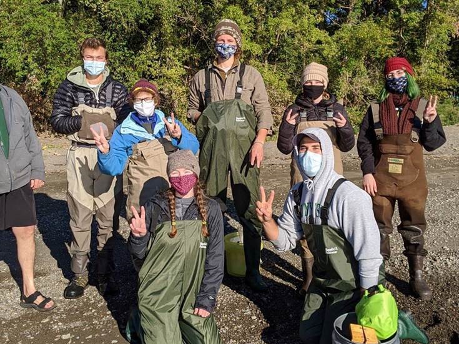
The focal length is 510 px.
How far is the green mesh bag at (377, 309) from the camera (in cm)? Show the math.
Opposite edges: (380, 284), (380, 341)
True size ≈ 36.9 cm
Size in pixels = 341 - 284 = 57 px
Distance = focal length · true size / size in pixels = 510 · 36.9 / 57 = 330.2 cm
